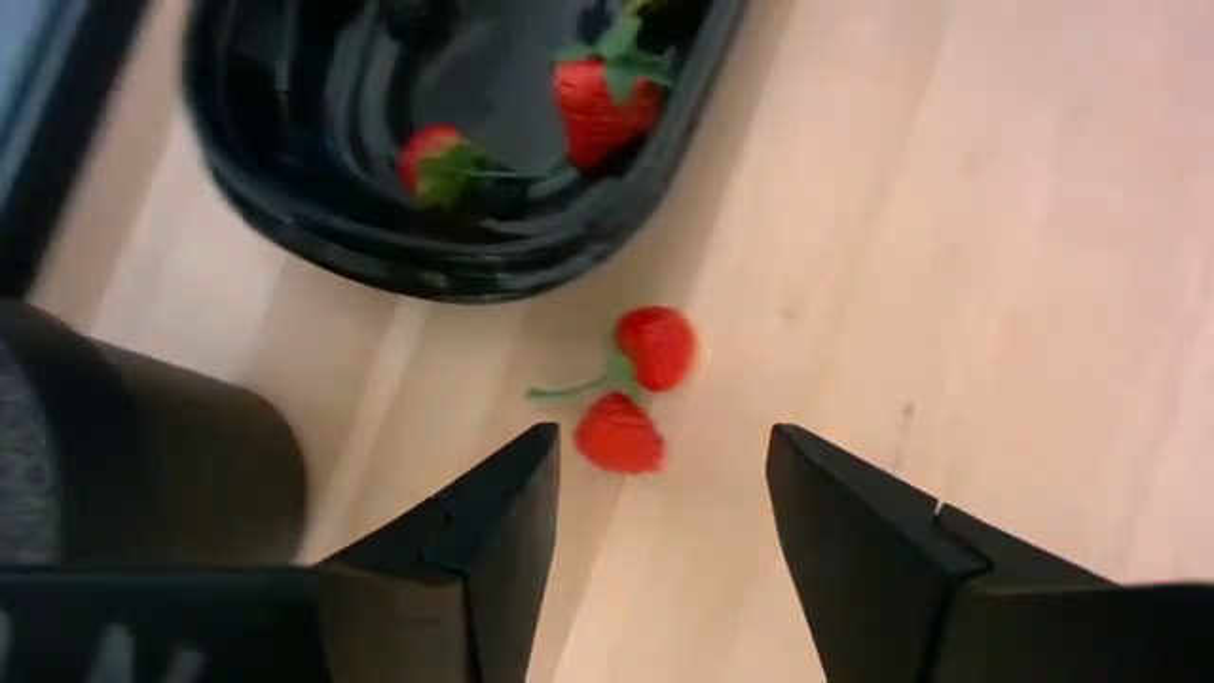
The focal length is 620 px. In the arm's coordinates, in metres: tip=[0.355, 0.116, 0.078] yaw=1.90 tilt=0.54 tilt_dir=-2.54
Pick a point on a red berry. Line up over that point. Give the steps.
Red berry: pixel (617, 437)
Where the gripper would land: (689, 454)
Error right in the image ≈ -0.020 m
Error up in the image ≈ 0.005 m
Image right, in the arm's axes = (cos(yaw), sin(yaw)) = (cos(1.90), sin(1.90)) = (-0.323, 0.946)
Image up, in the arm's axes = (-sin(yaw), cos(yaw)) = (-0.946, -0.323)
Move = error right × image right + error up × image up = -0.020 × (-0.323, 0.946) + 0.005 × (-0.946, -0.323) = (0.002, -0.021) m
Target = tip + move = (0.355, 0.116) + (0.002, -0.021) = (0.357, 0.095) m
Distance to move = √(0.002² + (-0.021)²) = 0.021 m
Lined up before moving (within 0.02 m)? 0.021 ≥ 0.02, so no
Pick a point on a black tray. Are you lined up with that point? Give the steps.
Black tray: pixel (313, 93)
Where the gripper would land: (689, 454)
Error right in the image ≈ -0.124 m
Error up in the image ≈ 0.122 m
Image right, in the arm's axes = (cos(yaw), sin(yaw)) = (cos(1.90), sin(1.90)) = (-0.323, 0.946)
Image up, in the arm's axes = (-sin(yaw), cos(yaw)) = (-0.946, -0.323)
Move = error right × image right + error up × image up = -0.124 × (-0.323, 0.946) + 0.122 × (-0.946, -0.323) = (-0.075, -0.157) m
Target = tip + move = (0.355, 0.116) + (-0.075, -0.157) = (0.280, -0.041) m
Distance to move = √((-0.075)² + (-0.157)²) = 0.174 m
Lined up (within 0.02 m)? 0.174 ≥ 0.02, so no
